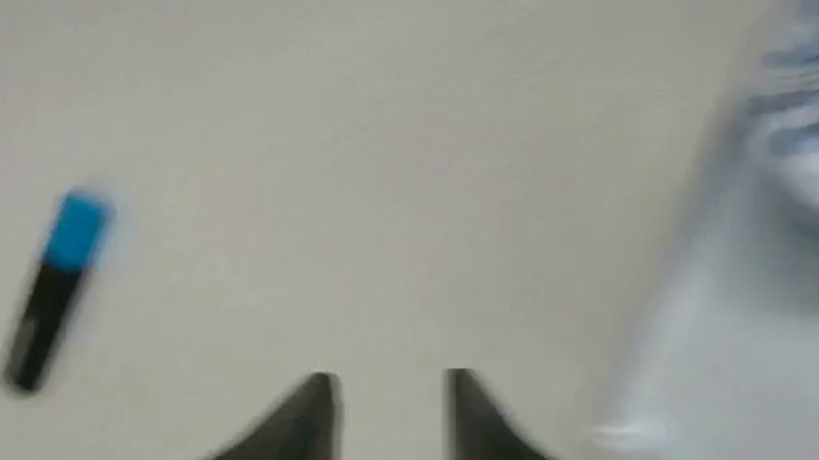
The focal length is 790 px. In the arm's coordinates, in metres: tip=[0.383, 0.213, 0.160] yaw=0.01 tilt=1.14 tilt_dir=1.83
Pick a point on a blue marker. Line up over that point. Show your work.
Blue marker: pixel (82, 220)
Where the gripper would land: (592, 412)
Offset right in the picture ≈ -0.241 m
Offset up in the picture ≈ 0.098 m
Picture right, in the arm's axes = (cos(yaw), sin(yaw)) = (cos(0.01), sin(0.01)) = (1.000, 0.010)
Picture up, in the arm's axes = (-sin(yaw), cos(yaw)) = (-0.010, 1.000)
Move = offset right × picture right + offset up × picture up = -0.241 × (1.000, 0.010) + 0.098 × (-0.010, 1.000) = (-0.242, 0.096) m
New position = tip + move = (0.383, 0.213) + (-0.242, 0.096) = (0.141, 0.309) m
Distance to move = √((-0.242)² + 0.096²) = 0.260 m
Lined up before moving (within 0.02 m)? 0.260 ≥ 0.02, so no
